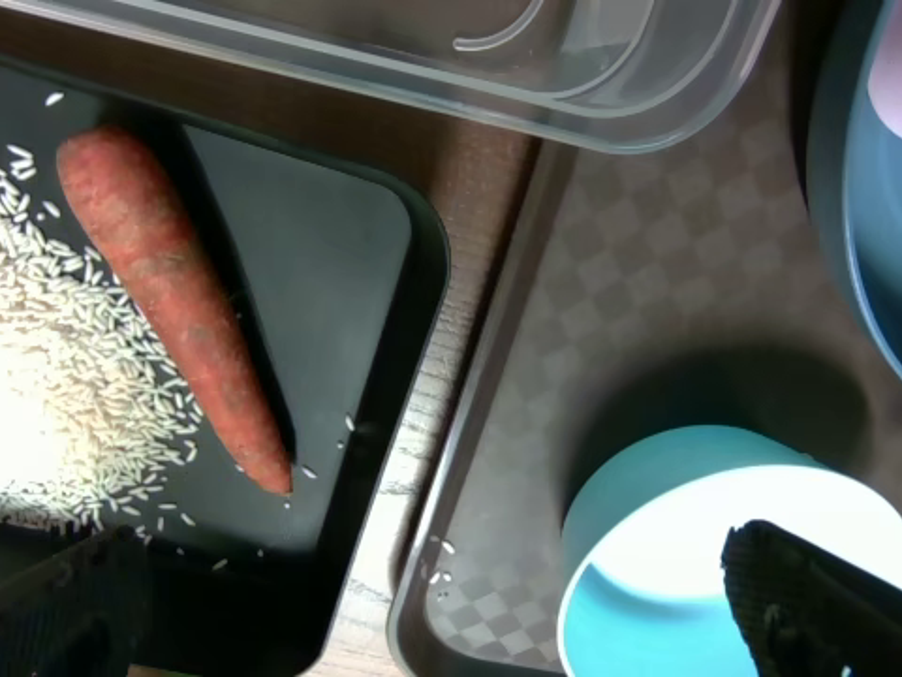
- Is the small white-and-pale-blue bowl @ column 705, row 478 left or right of the robot hand?
- right
- How far in the gripper's pointing direction does the small white-and-pale-blue bowl @ column 705, row 478 lie beyond the fingertips, in centimetres?
- 7.3 cm
